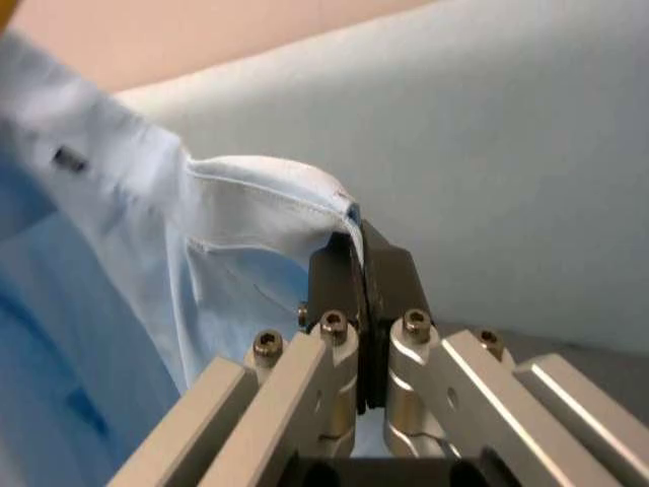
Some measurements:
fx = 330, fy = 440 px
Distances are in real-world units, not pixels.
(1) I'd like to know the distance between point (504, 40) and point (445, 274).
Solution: 27.8 cm
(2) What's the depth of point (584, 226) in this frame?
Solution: 42.6 cm
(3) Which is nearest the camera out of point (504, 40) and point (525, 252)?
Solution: point (504, 40)
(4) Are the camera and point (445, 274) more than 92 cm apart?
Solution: no
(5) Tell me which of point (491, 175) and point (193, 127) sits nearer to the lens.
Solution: point (491, 175)
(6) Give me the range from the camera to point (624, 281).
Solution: 43.4 cm
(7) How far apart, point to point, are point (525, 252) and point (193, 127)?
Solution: 61.7 cm
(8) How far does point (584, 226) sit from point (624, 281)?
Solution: 8.1 cm
